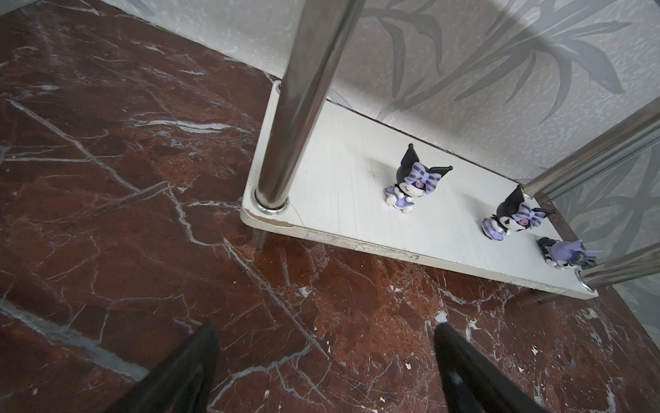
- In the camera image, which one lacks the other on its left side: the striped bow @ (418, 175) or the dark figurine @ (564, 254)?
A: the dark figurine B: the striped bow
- B
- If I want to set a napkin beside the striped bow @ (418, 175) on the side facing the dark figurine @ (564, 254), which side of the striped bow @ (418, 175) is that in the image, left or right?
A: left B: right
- B
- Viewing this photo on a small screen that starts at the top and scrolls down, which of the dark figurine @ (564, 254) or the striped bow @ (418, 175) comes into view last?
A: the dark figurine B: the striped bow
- A
